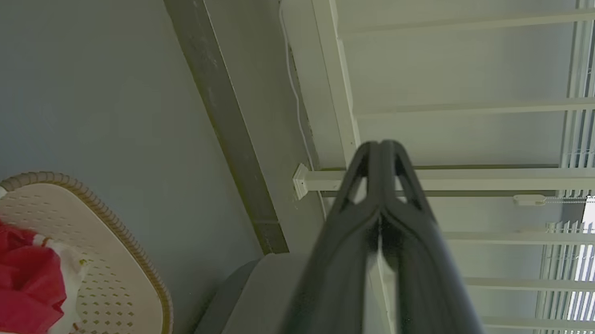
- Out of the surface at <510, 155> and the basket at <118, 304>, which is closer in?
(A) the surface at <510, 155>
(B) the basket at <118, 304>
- (B) the basket at <118, 304>
